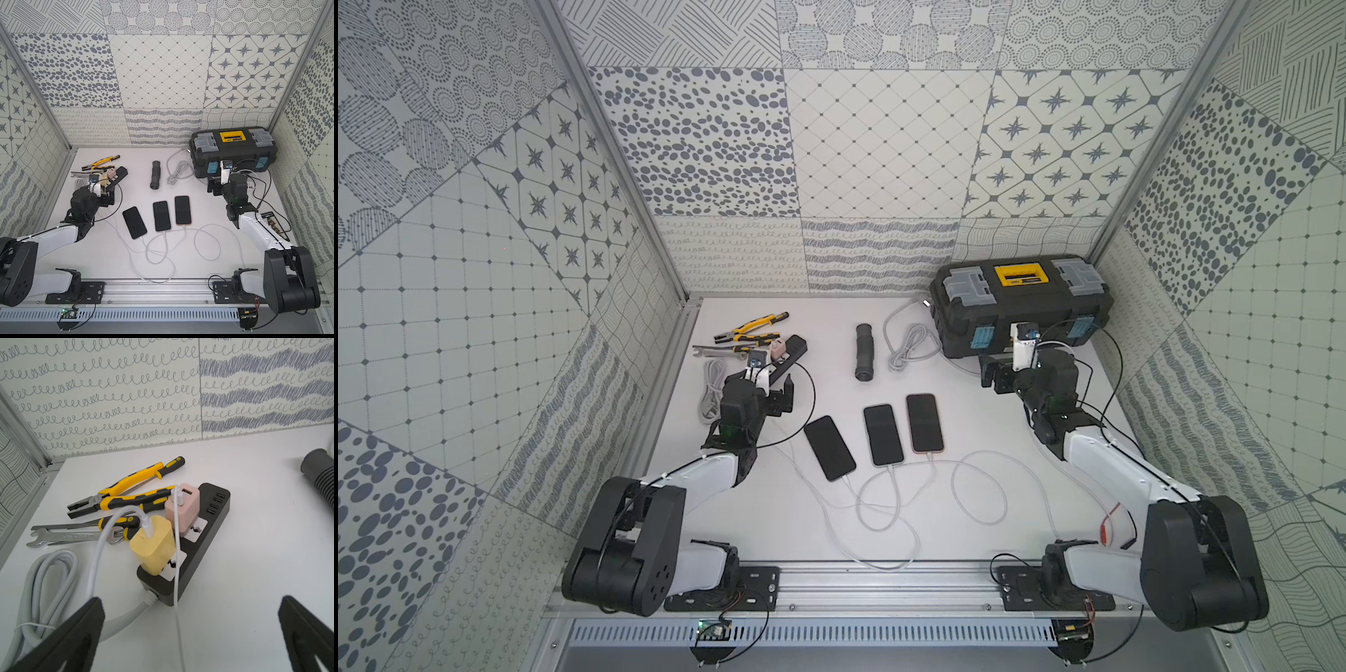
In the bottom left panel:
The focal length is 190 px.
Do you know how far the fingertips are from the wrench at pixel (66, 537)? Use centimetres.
About 24.0 cm.
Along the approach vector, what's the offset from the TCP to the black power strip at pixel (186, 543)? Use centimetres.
About 10.5 cm.
